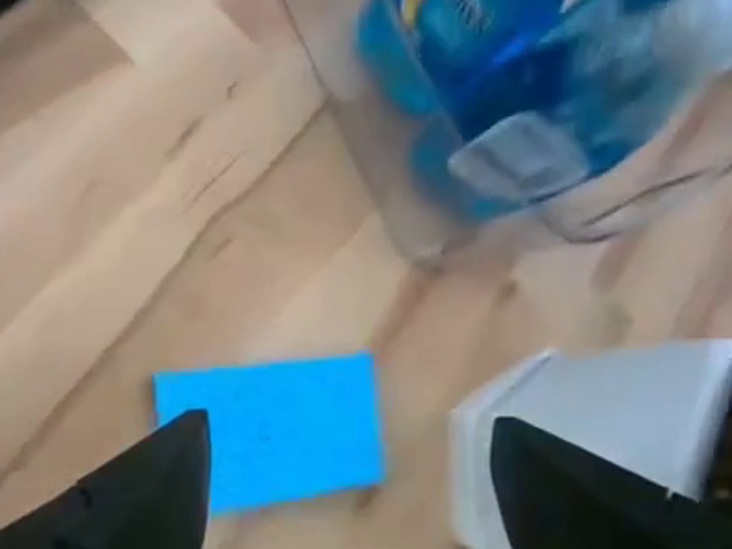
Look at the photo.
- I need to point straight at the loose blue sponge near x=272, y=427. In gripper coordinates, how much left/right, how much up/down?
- 25 mm to the left; 79 mm down
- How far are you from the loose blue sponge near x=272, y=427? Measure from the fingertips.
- approx 170 mm
